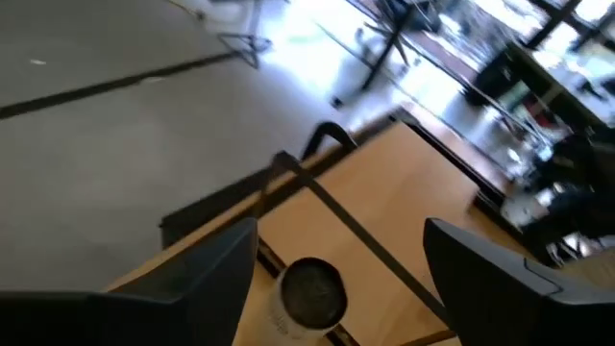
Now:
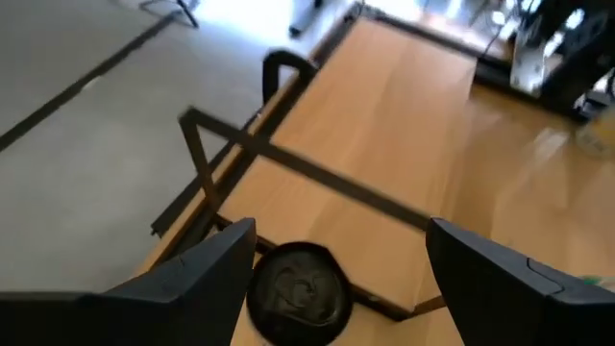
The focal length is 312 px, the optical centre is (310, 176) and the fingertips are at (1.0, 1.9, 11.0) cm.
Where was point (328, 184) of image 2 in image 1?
[349, 226]
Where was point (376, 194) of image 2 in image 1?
[381, 247]
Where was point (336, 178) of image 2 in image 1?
[357, 225]
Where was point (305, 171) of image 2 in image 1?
[336, 212]
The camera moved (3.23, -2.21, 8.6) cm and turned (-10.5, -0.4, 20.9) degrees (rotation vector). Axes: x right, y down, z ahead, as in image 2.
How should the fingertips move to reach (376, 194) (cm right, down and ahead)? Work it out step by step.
In image 1: (381, 247)
Lens distortion: small
Without the rotation = (381, 247) rotated by (10.5, 0.4, -20.9) degrees = (392, 160)
Parallax in y = 160 − 194 = -34 px
Pixels from centre = 160 − 176 = -16 px
Depth = (focal length × move down − pixels from centre × move ahead) / parallax = (312 × (-2.21) − (-16) × 8.6) / (-34) = (-689.52 − (-137.6)) / (-34) = -551.92 / (-34) = 16.2 cm
Right of the camera = (x − centre x) × depth / focal length = (376 − 310) × 16.2 / 312 = 3.4 cm
Down from the camera = (y − centre y) × depth / focal length = (194 − 176) × 16.2 / 312 = 0.9 cm
From the fingertips = (right, down, depth) − fingertips = (3.4, 0.9, 16.2) − (1.0, 1.9, 11.0) = (2.4, -1.0, 5.2) cm
If I closed now, would that point be between the fingertips? no
